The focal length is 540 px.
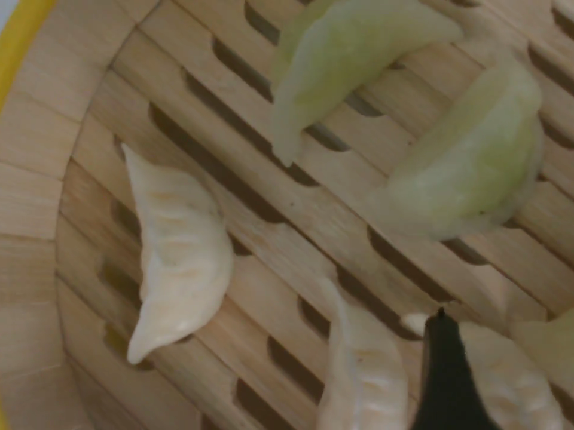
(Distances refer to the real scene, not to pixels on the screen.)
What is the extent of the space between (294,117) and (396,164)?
0.103 feet

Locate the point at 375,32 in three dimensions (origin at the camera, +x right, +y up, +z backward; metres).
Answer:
(0.024, 0.049, -0.147)

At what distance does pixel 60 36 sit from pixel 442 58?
0.10 meters

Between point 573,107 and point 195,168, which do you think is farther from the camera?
point 195,168

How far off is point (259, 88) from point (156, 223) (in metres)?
0.05

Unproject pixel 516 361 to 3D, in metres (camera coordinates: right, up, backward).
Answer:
(0.056, -0.035, -0.128)

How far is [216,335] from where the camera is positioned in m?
0.16

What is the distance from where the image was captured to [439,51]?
150mm

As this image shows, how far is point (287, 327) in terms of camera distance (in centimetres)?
15.3

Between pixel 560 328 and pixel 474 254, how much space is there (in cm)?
2.8

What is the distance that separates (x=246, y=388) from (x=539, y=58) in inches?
4.85

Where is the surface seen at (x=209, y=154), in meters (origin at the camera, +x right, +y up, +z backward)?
(-0.023, 0.018, -0.162)

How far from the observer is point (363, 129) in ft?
0.50

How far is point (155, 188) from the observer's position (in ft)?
0.48

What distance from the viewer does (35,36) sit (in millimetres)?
143

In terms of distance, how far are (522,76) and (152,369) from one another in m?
0.13

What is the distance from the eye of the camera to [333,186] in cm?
15.4

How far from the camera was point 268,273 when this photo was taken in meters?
0.16

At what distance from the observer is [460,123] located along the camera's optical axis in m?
0.14
